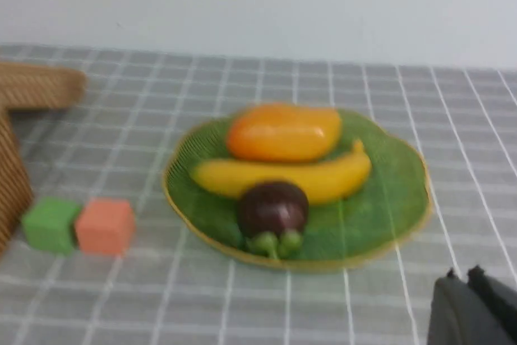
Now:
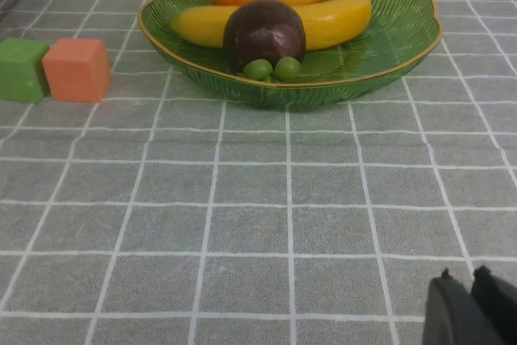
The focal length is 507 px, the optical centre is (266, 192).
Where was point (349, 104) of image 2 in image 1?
[345, 268]
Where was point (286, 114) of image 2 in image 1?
[288, 277]
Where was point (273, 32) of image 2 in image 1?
[279, 211]
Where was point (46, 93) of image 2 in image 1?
[75, 245]
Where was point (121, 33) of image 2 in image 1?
[146, 176]
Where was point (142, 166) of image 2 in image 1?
[156, 333]
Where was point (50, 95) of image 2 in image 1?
[78, 247]
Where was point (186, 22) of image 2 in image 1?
[204, 176]
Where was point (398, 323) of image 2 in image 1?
out of view
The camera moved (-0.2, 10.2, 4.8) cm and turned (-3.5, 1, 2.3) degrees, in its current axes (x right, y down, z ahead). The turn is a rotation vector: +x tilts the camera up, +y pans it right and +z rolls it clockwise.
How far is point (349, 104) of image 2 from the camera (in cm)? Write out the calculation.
Match in image 1: (345, 268)
Lens distortion: small
With the camera's turn undone = (345, 268) rotated by (3.5, -1, -2.3) degrees = (338, 233)
Shift in y = 233 - 104 = 129 px
Pixels from centre = 233 - 192 = 41 px
Depth = (focal length * move down - pixels from centre * move ahead) / shift = (507 * 10.2 - 41 * 4.8) / 129 = (5171.4 - 196.8) / 129 = 4974.6 / 129 = 38.6 cm
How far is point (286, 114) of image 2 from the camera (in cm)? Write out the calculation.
Match in image 1: (288, 277)
Lens distortion: small
With the camera's turn undone = (288, 277) rotated by (3.5, -1, -2.3) degrees = (282, 245)
Shift in y = 245 - 114 = 131 px
Pixels from centre = 245 - 192 = 53 px
Depth = (focal length * move down - pixels from centre * move ahead) / shift = (507 * 10.2 - 53 * 4.8) / 131 = (5171.4 - 254.4) / 131 = 4917 / 131 = 37.5 cm
